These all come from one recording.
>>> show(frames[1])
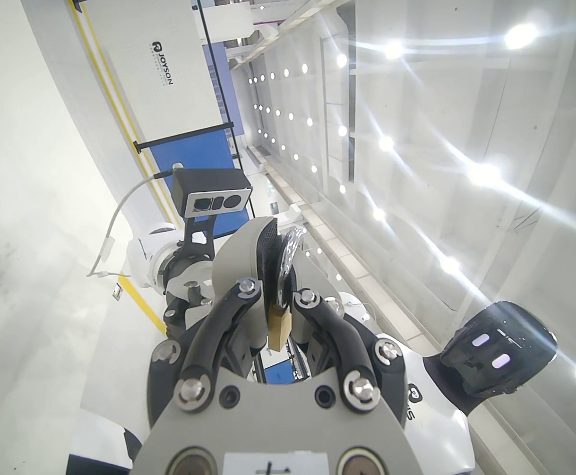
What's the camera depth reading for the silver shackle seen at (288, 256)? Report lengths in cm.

roughly 12 cm

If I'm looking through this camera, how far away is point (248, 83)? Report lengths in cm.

roughly 672 cm

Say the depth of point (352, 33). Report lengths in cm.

roughly 379 cm

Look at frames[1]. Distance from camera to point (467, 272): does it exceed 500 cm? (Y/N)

N

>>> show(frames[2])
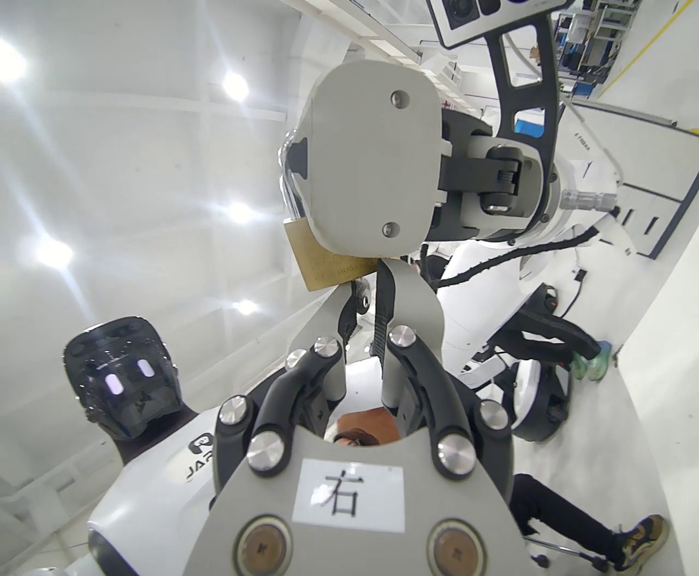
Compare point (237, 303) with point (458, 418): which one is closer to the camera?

point (458, 418)

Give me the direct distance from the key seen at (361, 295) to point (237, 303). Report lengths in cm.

roughly 417 cm

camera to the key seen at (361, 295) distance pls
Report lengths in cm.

roughly 12 cm

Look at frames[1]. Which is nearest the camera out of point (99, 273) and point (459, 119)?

point (99, 273)

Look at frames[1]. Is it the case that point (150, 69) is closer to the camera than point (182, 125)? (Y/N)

Y

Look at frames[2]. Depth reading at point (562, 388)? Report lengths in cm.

roughly 186 cm

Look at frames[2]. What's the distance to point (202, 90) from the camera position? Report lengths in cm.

roughly 273 cm

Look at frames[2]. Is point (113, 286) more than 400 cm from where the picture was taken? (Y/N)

N

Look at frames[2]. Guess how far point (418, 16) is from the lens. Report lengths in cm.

roughly 438 cm

